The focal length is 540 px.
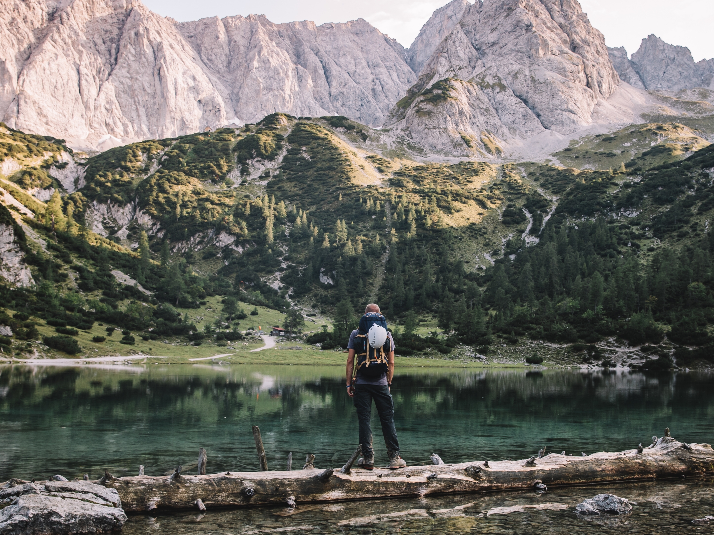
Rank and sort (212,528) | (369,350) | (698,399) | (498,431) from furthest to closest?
(698,399)
(498,431)
(369,350)
(212,528)

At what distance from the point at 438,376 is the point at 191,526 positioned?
62.9m

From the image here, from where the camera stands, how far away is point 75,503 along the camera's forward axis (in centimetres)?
1153

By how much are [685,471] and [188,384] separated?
148 ft

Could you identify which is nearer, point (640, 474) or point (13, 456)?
point (640, 474)

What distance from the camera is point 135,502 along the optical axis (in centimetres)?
1268

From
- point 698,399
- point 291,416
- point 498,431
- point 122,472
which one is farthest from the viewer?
point 698,399

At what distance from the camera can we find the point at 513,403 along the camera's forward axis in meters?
41.4

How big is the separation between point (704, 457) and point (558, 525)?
28.4 ft

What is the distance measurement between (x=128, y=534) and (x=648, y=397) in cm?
4606

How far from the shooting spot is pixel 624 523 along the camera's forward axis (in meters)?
11.6

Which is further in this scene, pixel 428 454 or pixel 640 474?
pixel 428 454

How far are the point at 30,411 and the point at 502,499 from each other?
2913 cm

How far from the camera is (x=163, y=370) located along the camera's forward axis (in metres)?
71.0

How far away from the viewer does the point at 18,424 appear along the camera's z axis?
28.1 meters

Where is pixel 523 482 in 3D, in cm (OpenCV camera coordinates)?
(469, 603, 1495)

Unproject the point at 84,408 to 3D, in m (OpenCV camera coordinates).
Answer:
(-16.39, 8.57, 34.32)

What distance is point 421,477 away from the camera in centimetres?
1442

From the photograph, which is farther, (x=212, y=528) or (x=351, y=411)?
(x=351, y=411)

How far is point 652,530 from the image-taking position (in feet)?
36.2

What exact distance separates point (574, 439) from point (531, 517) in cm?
1511

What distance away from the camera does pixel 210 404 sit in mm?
38315

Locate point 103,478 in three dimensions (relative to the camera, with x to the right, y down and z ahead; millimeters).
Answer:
(-5681, 4792, 12778)
